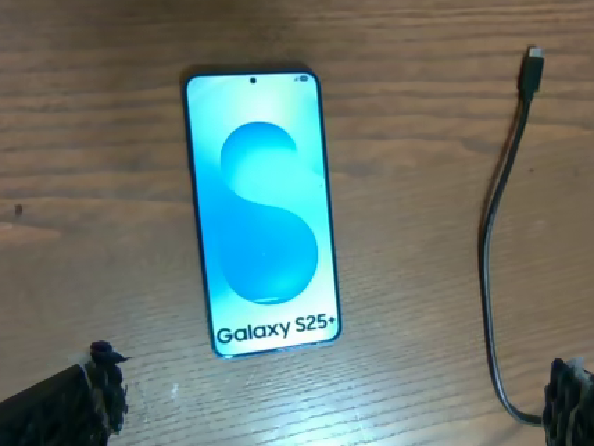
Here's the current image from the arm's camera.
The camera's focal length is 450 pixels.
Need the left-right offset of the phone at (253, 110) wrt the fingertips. left by 46 millimeters
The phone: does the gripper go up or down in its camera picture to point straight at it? up
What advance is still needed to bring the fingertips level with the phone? 179 millimeters
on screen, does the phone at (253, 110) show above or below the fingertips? above
